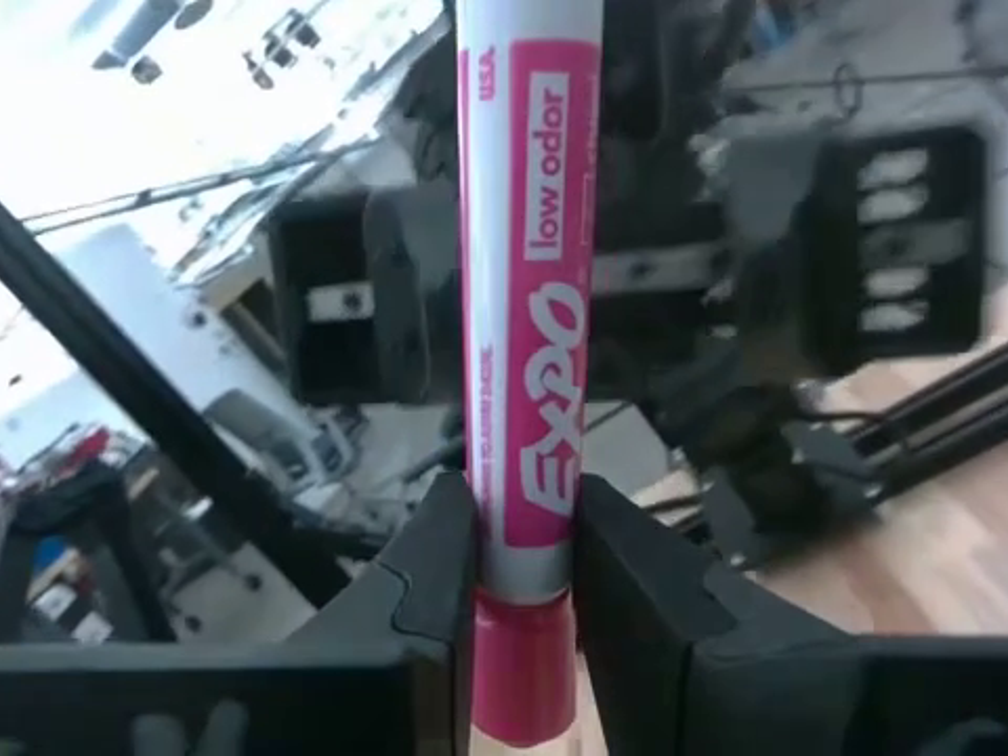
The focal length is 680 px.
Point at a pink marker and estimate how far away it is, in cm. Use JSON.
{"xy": [530, 40], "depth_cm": 7.9}
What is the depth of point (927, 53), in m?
3.171
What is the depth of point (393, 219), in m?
0.167
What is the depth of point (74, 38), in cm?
334.8
